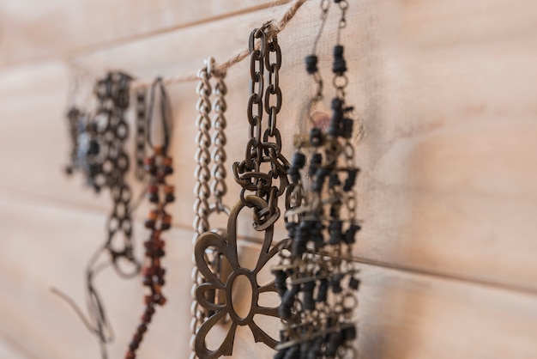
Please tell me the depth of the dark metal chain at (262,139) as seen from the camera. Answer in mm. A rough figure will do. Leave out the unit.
650

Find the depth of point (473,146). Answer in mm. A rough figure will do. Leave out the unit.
566

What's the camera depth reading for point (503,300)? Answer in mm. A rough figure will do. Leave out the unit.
556

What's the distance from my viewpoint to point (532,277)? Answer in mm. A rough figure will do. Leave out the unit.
544

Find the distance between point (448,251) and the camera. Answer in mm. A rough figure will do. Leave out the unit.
580

